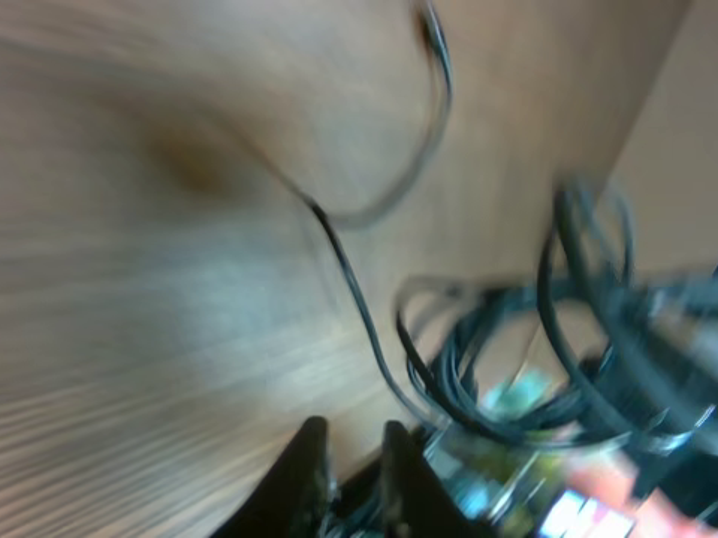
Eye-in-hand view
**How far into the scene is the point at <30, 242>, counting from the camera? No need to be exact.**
16 cm

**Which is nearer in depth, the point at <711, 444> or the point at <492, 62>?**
The point at <711, 444>

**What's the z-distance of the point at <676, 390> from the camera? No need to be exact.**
23 cm

